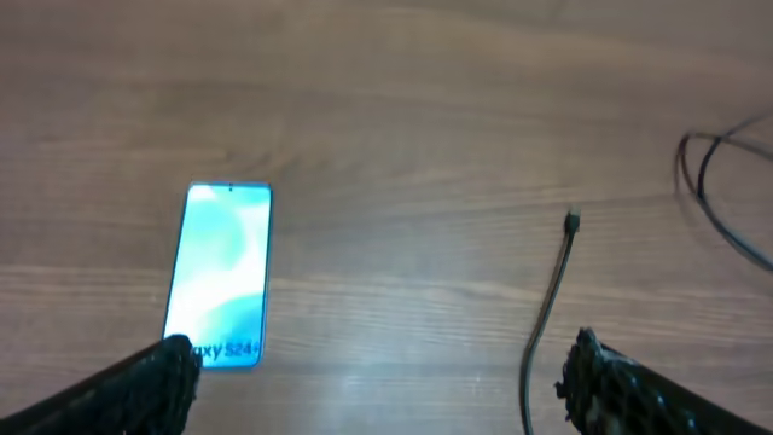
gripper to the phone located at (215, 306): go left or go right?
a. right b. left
b
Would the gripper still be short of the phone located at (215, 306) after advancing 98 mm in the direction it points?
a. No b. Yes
b
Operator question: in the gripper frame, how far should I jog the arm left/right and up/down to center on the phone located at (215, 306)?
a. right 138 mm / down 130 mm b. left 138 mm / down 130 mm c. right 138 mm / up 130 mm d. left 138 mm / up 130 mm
b
